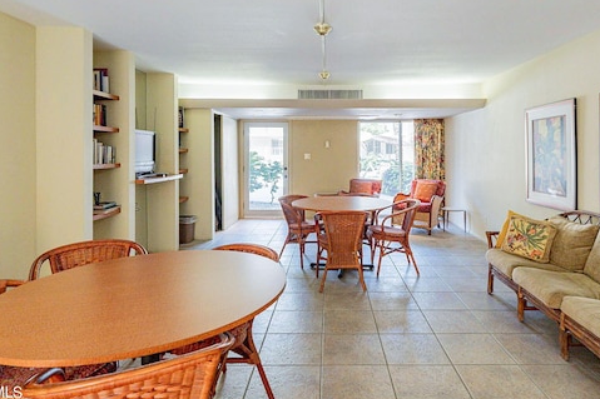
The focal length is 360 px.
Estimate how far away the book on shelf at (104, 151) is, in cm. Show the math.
Endpoints: (96, 138), (96, 164)
Real span ≈ 25.9 cm
Apparent span = 164 - 138 = 26 px
Depth = focal length × real span / apparent span = 360 × 25.9 / 26 = 358.6 cm
